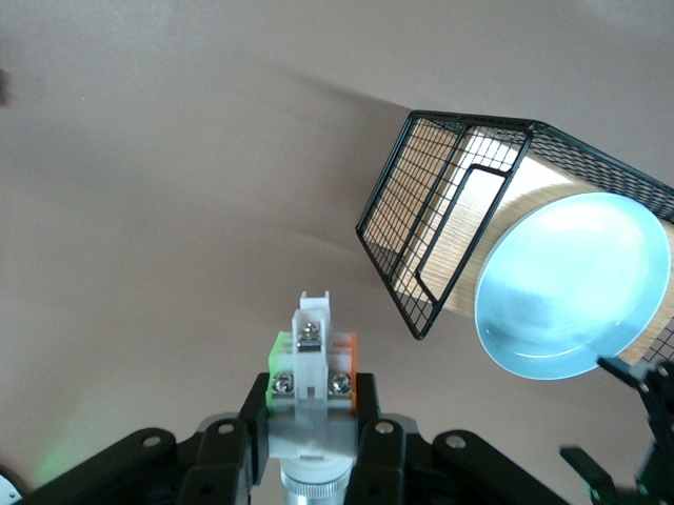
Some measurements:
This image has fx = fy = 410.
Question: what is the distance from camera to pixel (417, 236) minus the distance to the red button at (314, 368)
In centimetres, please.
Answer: Roughly 21.2 cm

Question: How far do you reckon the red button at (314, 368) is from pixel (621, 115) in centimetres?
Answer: Roughly 53.9 cm

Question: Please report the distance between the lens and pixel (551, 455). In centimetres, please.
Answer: Roughly 68.7 cm

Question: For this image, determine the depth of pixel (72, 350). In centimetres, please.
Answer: Roughly 52.2 cm

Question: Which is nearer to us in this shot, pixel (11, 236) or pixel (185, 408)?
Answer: Pixel (11, 236)

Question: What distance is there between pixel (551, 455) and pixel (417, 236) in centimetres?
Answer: Roughly 57.1 cm

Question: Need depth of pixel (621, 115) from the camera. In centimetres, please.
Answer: Roughly 49.0 cm

